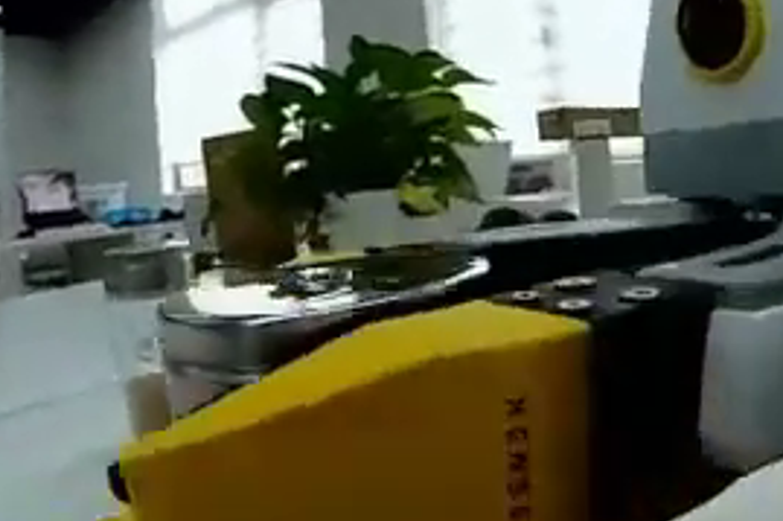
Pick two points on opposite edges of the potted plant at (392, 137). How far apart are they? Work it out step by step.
Physical size ≈ 33.8 cm
Edge pixels: (270, 173), (477, 114)
Apparent size = √((477 − 270)² + (173 − 114)²) = 215 px
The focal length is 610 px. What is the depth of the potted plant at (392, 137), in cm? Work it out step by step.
Depth = focal length × physical size ÷ apparent size = 610 × 33.8 ÷ 215 = 95.9 cm
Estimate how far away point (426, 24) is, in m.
2.653
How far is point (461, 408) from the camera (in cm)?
5.3
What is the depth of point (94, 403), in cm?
42.3
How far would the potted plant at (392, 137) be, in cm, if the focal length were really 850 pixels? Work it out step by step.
Depth = focal length × physical size ÷ apparent size = 850 × 33.8 ÷ 215 = 133.6 cm
